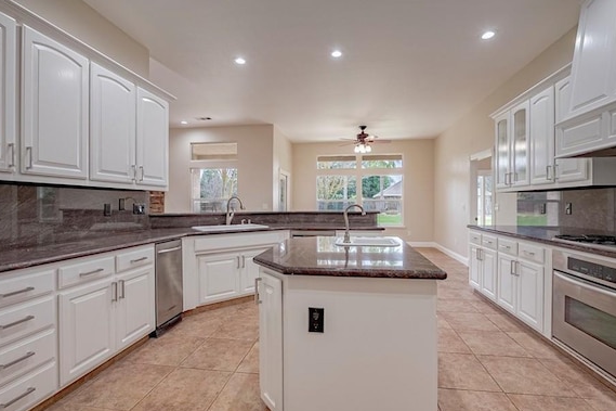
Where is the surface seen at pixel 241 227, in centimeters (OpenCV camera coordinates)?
(-82, 27, 370)

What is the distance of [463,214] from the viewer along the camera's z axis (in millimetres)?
5728

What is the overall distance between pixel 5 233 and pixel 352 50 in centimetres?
343

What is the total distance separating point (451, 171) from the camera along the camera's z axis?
6457 millimetres

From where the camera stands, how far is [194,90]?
15.2ft

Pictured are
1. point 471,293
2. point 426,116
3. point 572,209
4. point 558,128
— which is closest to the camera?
point 558,128

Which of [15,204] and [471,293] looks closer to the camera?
[15,204]

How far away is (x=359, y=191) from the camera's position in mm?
8209

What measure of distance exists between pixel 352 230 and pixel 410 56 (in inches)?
88.8

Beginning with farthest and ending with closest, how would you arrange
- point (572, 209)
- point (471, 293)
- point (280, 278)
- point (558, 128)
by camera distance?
point (471, 293), point (572, 209), point (558, 128), point (280, 278)

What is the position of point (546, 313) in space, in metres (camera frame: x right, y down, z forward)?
(1.99, 0.90, 2.38)

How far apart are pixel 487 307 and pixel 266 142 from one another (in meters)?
5.10

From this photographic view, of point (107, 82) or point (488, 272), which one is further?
point (488, 272)

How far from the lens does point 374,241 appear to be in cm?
228

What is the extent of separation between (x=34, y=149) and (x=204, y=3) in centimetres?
175

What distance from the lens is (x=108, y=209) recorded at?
2.88 meters

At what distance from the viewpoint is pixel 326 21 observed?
9.07ft

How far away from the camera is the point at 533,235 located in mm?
2535

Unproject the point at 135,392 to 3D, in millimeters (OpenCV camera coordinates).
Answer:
(-1103, 1197, 1917)

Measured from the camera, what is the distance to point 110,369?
7.18 ft

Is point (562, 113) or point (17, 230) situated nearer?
point (17, 230)

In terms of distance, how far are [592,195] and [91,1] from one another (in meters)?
4.87

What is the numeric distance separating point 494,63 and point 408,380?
3.83m
